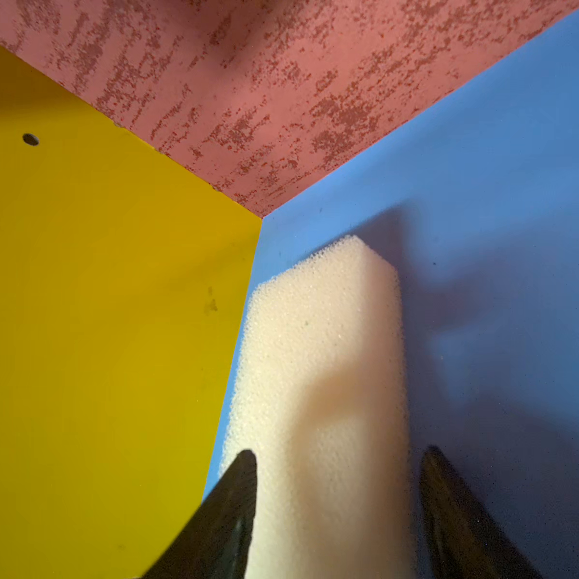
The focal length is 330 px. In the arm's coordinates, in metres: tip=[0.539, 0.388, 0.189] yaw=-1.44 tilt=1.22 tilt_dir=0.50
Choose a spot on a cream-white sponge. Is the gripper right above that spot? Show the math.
Cream-white sponge: pixel (323, 375)
Going straight down, the gripper lands at: (335, 467)
Error right in the image ≈ -0.004 m
Error up in the image ≈ 0.027 m
Image right, in the arm's axes = (cos(yaw), sin(yaw)) = (cos(-1.44), sin(-1.44)) = (0.130, -0.991)
Image up, in the arm's axes = (-sin(yaw), cos(yaw)) = (0.991, 0.130)
Move = error right × image right + error up × image up = -0.004 × (0.130, -0.991) + 0.027 × (0.991, 0.130) = (0.026, 0.007) m
Goal = tip + move = (0.539, 0.388) + (0.026, 0.007) = (0.565, 0.395) m
Distance to move = √(0.026² + 0.007²) = 0.027 m
Lined up (within 0.02 m)? 0.027 ≥ 0.02, so no
